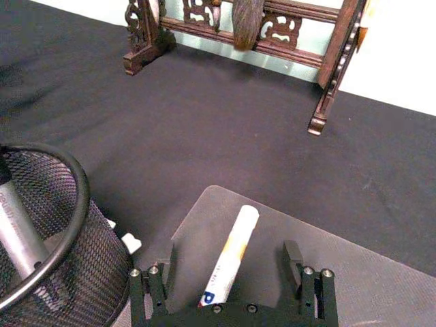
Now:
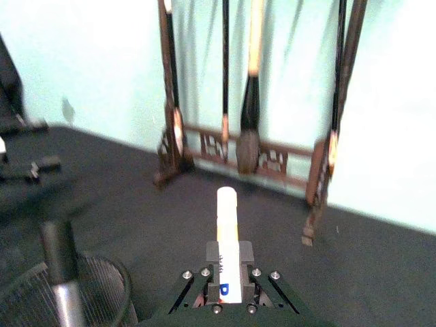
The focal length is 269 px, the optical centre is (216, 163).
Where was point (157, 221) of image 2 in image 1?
[131, 110]
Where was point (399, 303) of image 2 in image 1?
[416, 197]
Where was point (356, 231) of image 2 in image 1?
[371, 121]
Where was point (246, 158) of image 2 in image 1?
[245, 22]
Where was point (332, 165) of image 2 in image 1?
[365, 29]
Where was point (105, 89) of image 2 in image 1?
out of view
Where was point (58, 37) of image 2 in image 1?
out of view
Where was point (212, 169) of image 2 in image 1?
[198, 46]
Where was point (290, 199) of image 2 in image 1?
[296, 82]
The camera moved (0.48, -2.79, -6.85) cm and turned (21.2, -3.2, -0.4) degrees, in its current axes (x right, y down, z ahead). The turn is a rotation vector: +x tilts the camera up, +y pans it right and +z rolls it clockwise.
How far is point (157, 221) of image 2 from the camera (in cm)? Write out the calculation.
In image 1: (131, 110)
Lens distortion: small
Without the rotation = (131, 110) rotated by (-21.2, 3.2, 0.4) degrees = (148, 210)
Parallax in y = 210 - 221 = -11 px
Pixels from centre = 210 - 163 = 47 px
Depth = (focal length * move down - pixels from centre * move ahead) / parallax = (269 * (-2.79) - 47 * (-6.85)) / (-11) = (-750.51 - (-321.95)) / (-11) = -428.56 / (-11) = 39.0 cm
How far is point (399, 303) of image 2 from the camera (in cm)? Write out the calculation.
In image 1: (416, 197)
Lens distortion: small
Without the rotation = (416, 197) rotated by (-21.2, 3.2, 0.4) degrees = (469, 315)
Parallax in x = 469 - 399 = 70 px
Pixels from centre = 469 - 216 = 253 px
Depth = (focal length * move right - pixels from centre * move ahead) / parallax = (269 * 0.48 - 253 * (-6.85)) / 70 = (129.12 - (-1733.05)) / 70 = 1862.17 / 70 = 26.6 cm
